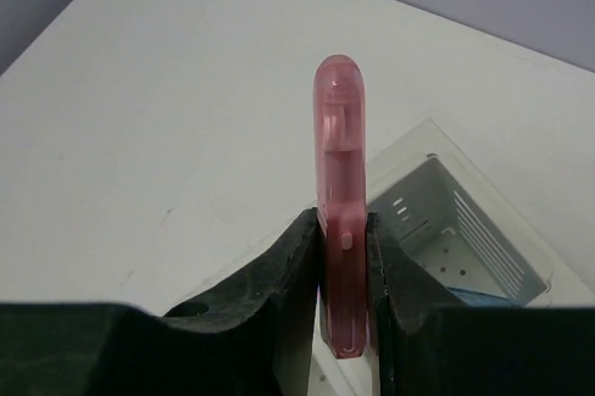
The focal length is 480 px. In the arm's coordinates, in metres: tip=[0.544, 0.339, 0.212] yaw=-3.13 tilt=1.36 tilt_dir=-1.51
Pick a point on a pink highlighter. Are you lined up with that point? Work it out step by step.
Pink highlighter: at (339, 87)
Going straight down, the gripper lands at: (342, 223)
Offset right in the image ≈ 0.010 m
Offset up in the image ≈ 0.019 m
Image right, in the arm's axes = (cos(yaw), sin(yaw)) = (cos(-3.13), sin(-3.13)) = (-1.000, -0.012)
Image up, in the arm's axes = (-sin(yaw), cos(yaw)) = (0.012, -1.000)
Move = offset right · image right + offset up · image up = 0.010 · (-1.000, -0.012) + 0.019 · (0.012, -1.000) = (-0.010, -0.019) m
New position = tip + move = (0.544, 0.339) + (-0.010, -0.019) = (0.534, 0.320) m
Distance to move = √((-0.010)² + (-0.019)²) = 0.021 m
Lined up (within 0.02 m)? 0.021 ≥ 0.02, so no
